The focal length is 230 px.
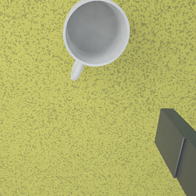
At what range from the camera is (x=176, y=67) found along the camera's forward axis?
406 mm

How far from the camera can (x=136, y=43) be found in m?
0.381

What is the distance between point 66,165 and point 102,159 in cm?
7.6

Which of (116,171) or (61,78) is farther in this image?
(116,171)

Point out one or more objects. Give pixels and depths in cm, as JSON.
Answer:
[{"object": "mug", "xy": [95, 34], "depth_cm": 36.4}]

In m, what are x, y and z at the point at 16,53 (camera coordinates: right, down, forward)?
(-0.135, -0.074, 0.368)

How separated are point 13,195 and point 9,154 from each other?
114 mm

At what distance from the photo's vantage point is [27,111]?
413mm

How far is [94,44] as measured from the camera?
1.217ft

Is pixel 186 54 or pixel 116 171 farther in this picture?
pixel 116 171

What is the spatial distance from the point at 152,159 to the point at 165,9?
28.9 centimetres

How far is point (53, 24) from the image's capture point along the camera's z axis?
35.5cm

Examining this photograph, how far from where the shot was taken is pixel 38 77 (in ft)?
1.274

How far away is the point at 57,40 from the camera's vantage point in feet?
1.200

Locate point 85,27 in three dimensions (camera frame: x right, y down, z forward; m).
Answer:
(-0.021, -0.111, 0.358)

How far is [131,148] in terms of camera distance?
0.467 m

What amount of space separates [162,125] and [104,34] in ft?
0.891
